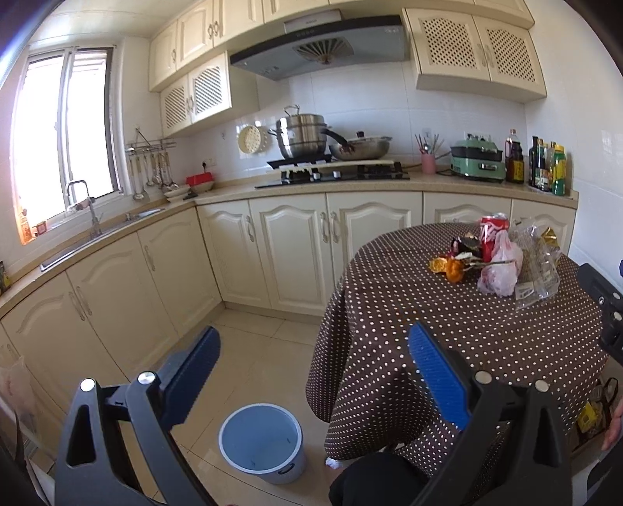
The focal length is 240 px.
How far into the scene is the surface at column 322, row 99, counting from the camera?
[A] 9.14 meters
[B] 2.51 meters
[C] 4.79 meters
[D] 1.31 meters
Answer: D
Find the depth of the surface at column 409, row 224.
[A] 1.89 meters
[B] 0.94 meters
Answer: B
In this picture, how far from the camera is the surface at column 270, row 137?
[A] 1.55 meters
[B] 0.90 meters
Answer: A
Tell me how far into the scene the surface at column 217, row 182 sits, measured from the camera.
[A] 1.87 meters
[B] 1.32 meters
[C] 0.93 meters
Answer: A
